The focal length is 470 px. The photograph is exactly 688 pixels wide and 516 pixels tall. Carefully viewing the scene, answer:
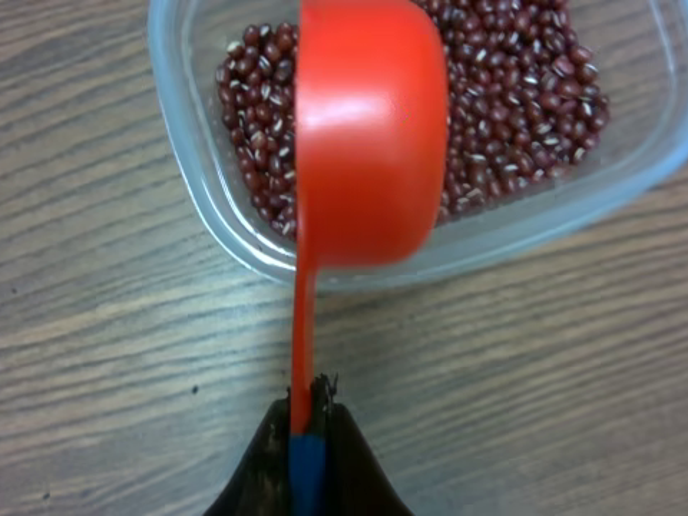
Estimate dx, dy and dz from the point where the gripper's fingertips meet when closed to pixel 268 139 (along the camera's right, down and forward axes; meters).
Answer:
(-0.023, -0.077, 0.073)

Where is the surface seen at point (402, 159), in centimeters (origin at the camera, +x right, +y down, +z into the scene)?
(1.1, -1.9, 9.1)

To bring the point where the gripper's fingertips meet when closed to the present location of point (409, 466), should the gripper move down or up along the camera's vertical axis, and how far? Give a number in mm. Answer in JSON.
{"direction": "down", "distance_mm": 56}

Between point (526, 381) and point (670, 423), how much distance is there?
68 mm

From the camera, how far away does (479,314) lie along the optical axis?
0.207 metres

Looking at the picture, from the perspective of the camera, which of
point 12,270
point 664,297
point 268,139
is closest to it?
point 268,139

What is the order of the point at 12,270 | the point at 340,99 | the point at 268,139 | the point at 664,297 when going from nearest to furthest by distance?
the point at 340,99
the point at 268,139
the point at 12,270
the point at 664,297

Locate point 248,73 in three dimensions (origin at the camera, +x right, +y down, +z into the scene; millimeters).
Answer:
(-35, -68, 169)

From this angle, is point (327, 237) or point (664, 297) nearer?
point (327, 237)

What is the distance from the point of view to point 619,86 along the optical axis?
215mm

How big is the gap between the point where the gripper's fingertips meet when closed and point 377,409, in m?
0.113

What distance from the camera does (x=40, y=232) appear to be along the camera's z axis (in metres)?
0.193

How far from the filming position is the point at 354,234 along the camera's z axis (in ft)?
0.315

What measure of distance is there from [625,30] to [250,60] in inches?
6.82

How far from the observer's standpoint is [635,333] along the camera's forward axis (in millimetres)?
212

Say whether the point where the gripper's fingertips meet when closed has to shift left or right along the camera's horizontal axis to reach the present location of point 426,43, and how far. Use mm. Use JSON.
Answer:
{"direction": "right", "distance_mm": 22}

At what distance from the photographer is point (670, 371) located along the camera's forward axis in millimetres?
213

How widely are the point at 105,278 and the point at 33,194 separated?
0.158 ft

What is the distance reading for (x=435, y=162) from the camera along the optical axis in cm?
9.6

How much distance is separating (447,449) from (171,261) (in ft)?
0.475

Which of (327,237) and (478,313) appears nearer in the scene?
(327,237)

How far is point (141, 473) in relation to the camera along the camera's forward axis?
0.193 metres

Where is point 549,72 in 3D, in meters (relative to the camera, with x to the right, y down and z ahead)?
(0.076, -0.069, 0.175)

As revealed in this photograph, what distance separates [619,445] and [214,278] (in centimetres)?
19.3

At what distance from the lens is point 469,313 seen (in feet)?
0.677

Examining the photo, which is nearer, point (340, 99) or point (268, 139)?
point (340, 99)
